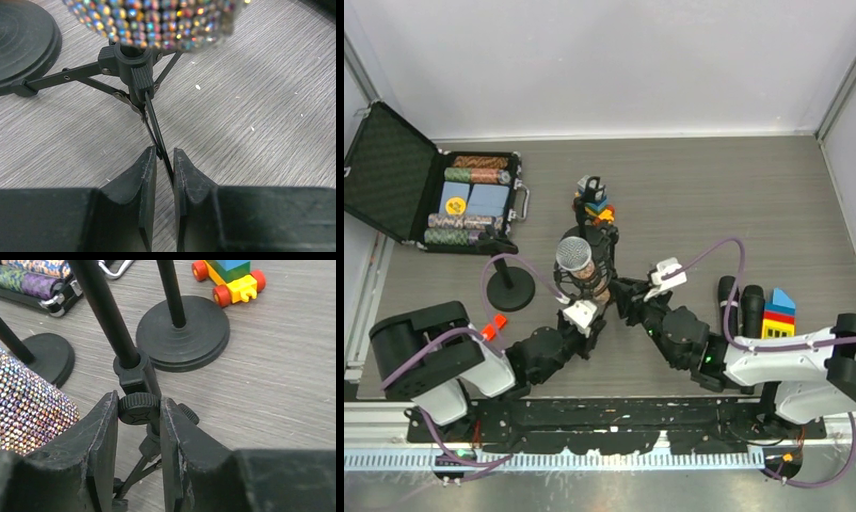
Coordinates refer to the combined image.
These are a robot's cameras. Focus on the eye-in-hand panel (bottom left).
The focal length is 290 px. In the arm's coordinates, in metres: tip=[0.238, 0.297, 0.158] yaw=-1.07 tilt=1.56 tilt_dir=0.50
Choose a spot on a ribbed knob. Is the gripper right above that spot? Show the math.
Ribbed knob: at (137, 408)
Spot straight below the gripper: (138, 403)
Gap right in the picture ≈ 0.001 m
Gap up in the picture ≈ -0.006 m
Picture right, in the arm's axes = (cos(yaw), sin(yaw)) = (cos(-1.07), sin(-1.07)) = (0.480, -0.877)
Picture up, in the arm's axes = (-sin(yaw), cos(yaw)) = (0.877, 0.480)
Move = gap right · picture right + gap up · picture up = 0.001 · (0.480, -0.877) + (-0.006) · (0.877, 0.480) = (-0.005, -0.004) m
New position = tip + move = (0.238, 0.297) + (-0.005, -0.004) = (0.233, 0.293) m
Length of the move = √((-0.005)² + (-0.004)²) = 0.006 m
Lined up (within 0.02 m)? 0.006 < 0.02, so yes
